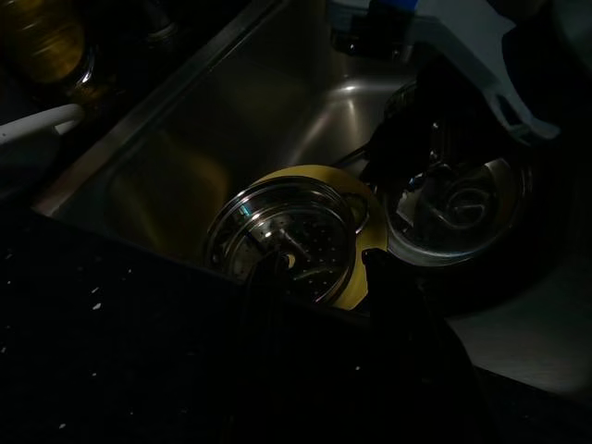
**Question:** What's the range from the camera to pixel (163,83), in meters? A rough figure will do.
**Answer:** 0.41 m

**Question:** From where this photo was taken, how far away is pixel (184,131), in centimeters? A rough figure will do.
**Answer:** 42 cm

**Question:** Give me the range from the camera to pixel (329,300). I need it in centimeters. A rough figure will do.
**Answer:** 35 cm

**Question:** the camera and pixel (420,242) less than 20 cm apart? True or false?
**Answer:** false

